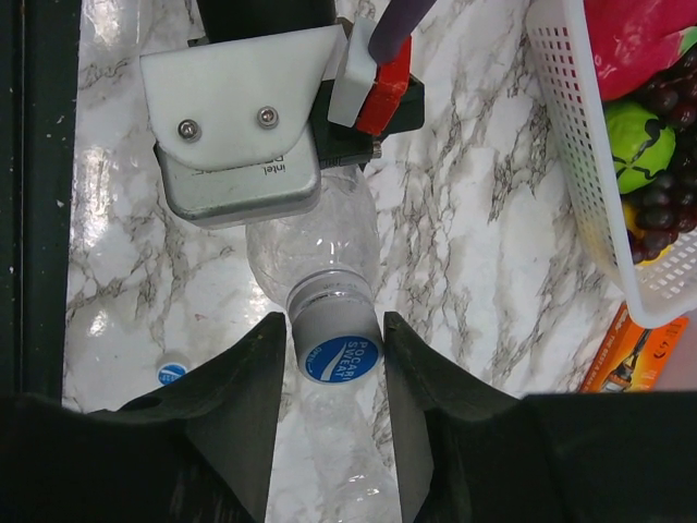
is the marble too far away for the fingertips if they can only reach 20 cm? -> Yes.
The cap @ (x=338, y=337) needs to end up where the marble @ (x=487, y=271) is; how far left/right, up/down and forward/back should it go by the camera's axes? -> Right by 15 cm; up by 1 cm; forward by 33 cm.
If the marble were picked up and set down at the bottle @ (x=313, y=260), which way would it have moved across the image: left or right? -> Left.
